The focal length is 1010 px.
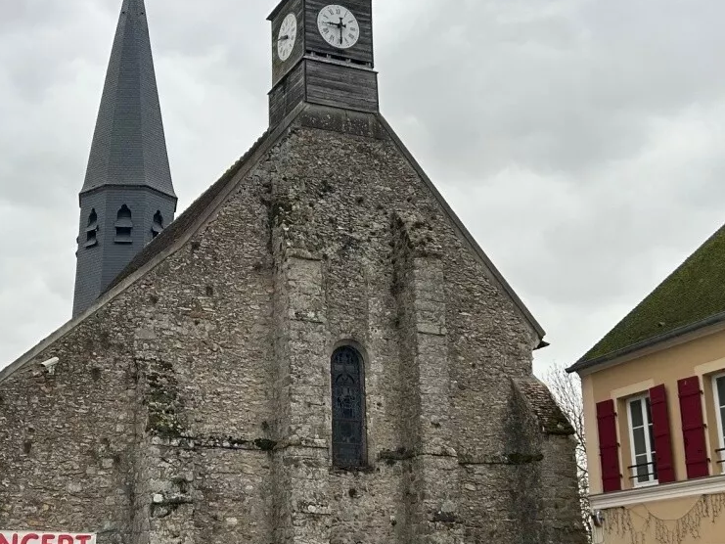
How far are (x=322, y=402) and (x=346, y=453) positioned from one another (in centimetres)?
139

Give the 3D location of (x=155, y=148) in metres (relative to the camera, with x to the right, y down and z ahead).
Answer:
(-6.55, -3.92, 31.63)

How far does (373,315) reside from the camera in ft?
61.0

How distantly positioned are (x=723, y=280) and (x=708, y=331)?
1.27 m

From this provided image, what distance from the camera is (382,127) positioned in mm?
20251

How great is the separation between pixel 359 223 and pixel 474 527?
19.4 ft

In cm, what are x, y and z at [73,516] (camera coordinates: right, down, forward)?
(-445, 377, 1517)

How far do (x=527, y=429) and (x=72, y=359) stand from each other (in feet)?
27.4

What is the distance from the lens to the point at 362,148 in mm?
19788

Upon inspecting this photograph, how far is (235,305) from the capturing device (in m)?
17.6

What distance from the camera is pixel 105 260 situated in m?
29.6

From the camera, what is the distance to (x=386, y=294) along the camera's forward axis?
1891cm

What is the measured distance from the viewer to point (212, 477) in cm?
1629

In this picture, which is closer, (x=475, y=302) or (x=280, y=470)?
(x=280, y=470)

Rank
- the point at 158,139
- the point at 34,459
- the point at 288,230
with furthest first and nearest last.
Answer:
1. the point at 158,139
2. the point at 288,230
3. the point at 34,459

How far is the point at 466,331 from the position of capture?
19461 millimetres

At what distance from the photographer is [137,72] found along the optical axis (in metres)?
32.9

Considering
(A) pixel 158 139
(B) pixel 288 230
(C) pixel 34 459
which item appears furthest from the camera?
(A) pixel 158 139

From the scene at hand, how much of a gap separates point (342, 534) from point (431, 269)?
5.06 meters

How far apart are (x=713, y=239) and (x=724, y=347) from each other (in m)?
3.78

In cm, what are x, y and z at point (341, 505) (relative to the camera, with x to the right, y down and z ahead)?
(-35, 395, 1705)

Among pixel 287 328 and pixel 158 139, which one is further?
pixel 158 139

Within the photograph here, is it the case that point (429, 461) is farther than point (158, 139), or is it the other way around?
point (158, 139)
